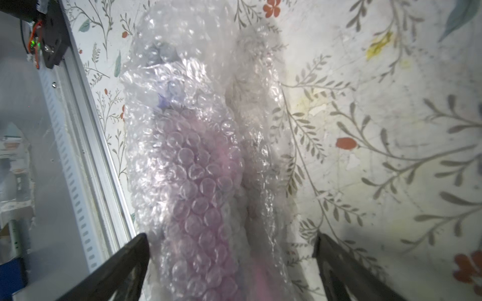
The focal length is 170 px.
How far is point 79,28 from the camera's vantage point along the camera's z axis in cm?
23.6

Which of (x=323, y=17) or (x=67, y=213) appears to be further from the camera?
(x=67, y=213)

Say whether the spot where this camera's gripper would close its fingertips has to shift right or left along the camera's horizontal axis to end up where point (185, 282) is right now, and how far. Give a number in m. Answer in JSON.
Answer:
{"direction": "left", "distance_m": 0.025}

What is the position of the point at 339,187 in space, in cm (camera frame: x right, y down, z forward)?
(6.7, 2.3, 10.7)

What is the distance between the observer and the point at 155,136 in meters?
0.100

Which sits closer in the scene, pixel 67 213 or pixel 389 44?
pixel 389 44

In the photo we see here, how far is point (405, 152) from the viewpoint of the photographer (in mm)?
93

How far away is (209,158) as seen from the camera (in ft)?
0.328

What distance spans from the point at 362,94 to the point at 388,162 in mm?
39

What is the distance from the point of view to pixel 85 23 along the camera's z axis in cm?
23.0

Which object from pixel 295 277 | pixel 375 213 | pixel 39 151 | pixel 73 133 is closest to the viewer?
pixel 375 213

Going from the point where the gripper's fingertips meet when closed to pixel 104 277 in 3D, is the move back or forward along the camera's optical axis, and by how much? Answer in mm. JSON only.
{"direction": "back", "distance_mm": 28}

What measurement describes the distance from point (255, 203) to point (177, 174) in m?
0.066

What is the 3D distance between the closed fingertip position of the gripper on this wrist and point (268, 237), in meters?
0.042

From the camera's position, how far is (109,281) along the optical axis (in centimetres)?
6.9

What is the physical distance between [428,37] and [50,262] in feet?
1.798

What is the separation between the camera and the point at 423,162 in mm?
90

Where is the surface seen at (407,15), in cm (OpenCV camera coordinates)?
(9.4, -6.6, 9.1)

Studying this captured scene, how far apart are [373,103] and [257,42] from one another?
0.086 meters

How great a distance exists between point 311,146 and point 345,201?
1.47 inches

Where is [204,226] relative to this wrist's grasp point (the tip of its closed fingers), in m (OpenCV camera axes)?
(-0.016, -0.011, -0.004)

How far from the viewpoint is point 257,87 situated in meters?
0.128

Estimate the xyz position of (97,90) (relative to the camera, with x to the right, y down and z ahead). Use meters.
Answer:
(-0.179, -0.071, 0.222)

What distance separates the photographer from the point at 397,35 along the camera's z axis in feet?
0.304

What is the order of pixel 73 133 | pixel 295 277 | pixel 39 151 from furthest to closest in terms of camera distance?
1. pixel 39 151
2. pixel 73 133
3. pixel 295 277

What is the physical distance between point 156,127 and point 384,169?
0.442 ft

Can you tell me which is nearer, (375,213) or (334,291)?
(334,291)
